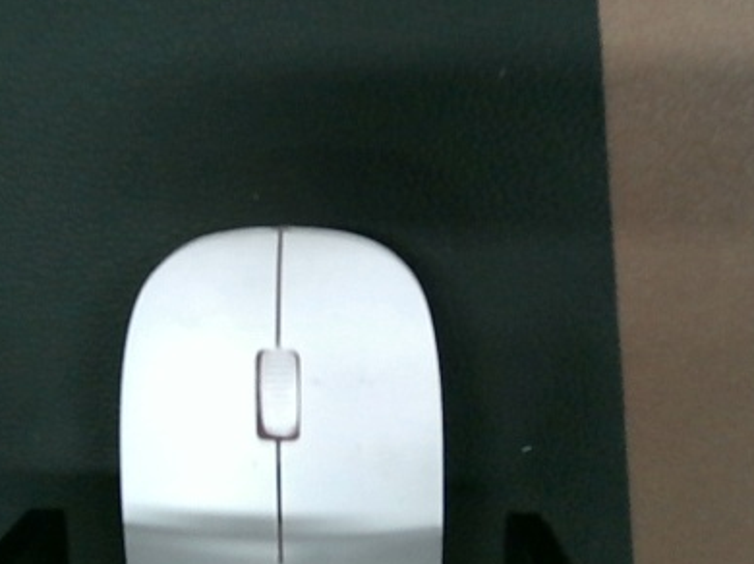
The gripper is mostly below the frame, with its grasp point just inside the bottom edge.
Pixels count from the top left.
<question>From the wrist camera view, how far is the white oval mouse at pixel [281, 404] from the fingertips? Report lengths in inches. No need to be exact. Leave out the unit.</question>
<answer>2</answer>
